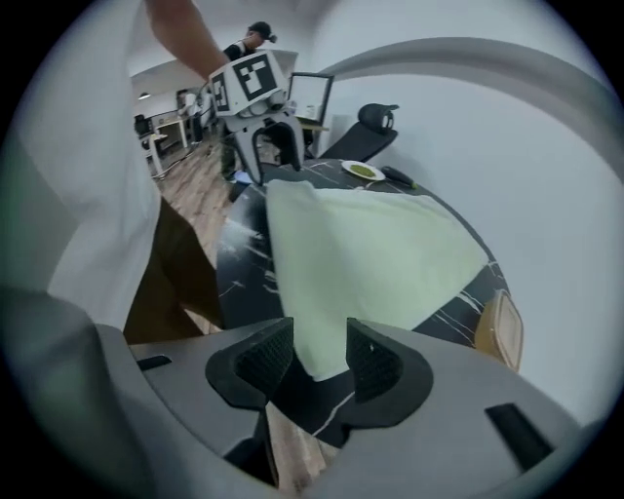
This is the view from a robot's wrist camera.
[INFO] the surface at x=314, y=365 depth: 0.118 m
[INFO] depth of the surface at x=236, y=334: 0.066 m
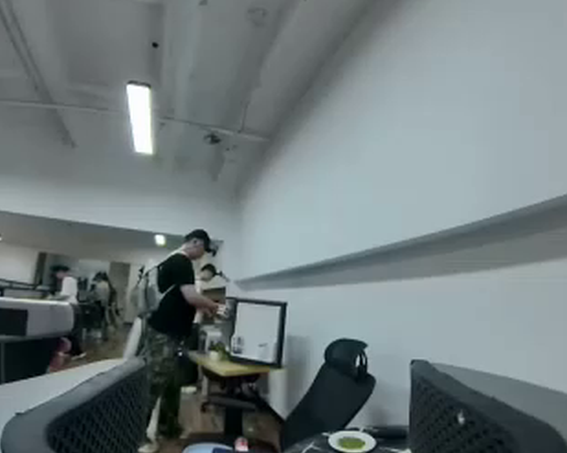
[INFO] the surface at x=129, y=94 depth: 2.184 m
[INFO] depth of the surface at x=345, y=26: 1.787 m
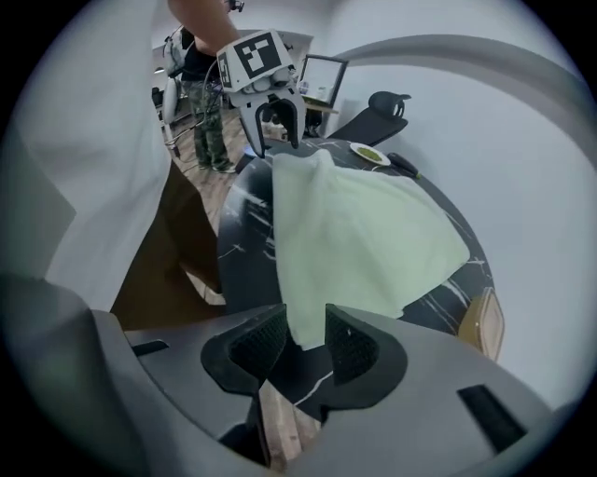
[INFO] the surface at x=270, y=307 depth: 0.097 m
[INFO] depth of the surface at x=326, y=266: 0.161 m
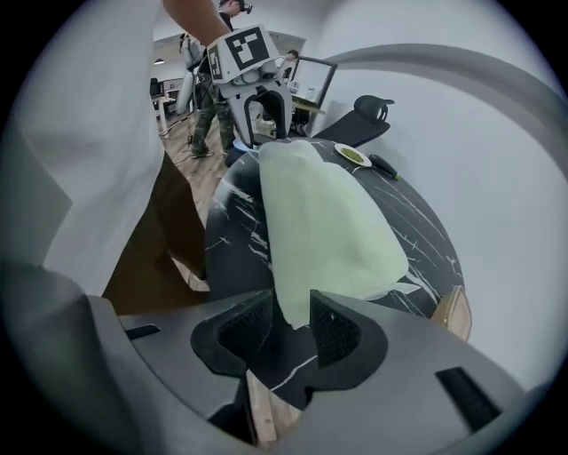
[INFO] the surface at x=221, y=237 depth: 0.160 m
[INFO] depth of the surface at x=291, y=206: 0.204 m
